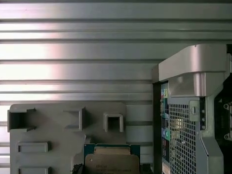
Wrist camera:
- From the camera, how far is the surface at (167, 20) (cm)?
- 39.4 centimetres
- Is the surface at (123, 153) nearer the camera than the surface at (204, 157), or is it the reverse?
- the surface at (123, 153)
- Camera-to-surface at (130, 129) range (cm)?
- 37.4 centimetres
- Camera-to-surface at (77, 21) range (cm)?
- 37.9 centimetres
